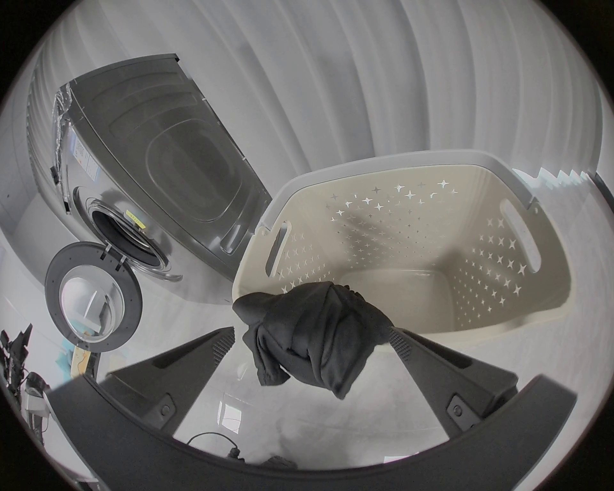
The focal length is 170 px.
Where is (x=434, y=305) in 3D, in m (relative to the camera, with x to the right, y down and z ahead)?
(0.343, 0.162, 0.364)

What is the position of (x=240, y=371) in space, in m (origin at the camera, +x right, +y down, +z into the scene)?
(-0.235, 0.441, 0.461)

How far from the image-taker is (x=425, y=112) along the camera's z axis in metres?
0.338

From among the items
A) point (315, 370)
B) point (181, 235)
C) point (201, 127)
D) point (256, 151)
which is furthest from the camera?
point (256, 151)

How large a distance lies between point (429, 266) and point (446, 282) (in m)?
0.069

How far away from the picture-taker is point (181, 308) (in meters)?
0.794

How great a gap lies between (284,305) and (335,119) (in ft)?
1.894

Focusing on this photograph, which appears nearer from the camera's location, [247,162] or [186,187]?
[186,187]

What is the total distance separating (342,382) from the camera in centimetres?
11.7

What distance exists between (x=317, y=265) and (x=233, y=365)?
1.596ft

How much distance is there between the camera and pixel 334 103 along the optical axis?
415 millimetres

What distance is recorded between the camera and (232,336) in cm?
9.5

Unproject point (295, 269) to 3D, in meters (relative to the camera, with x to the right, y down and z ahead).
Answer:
(-0.025, 0.049, 0.328)

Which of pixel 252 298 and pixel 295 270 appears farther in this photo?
pixel 295 270

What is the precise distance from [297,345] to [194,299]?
2.682 feet

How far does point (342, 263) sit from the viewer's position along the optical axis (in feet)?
1.627

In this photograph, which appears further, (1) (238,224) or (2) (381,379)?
(1) (238,224)

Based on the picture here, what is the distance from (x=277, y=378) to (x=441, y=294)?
45.9cm

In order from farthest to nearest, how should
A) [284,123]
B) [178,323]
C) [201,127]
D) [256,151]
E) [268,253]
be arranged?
[178,323]
[256,151]
[284,123]
[201,127]
[268,253]

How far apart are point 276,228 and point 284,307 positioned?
0.168 m

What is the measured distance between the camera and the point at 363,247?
42.1cm

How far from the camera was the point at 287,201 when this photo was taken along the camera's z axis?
30.8 centimetres

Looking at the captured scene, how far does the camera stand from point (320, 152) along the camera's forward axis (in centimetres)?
54.2
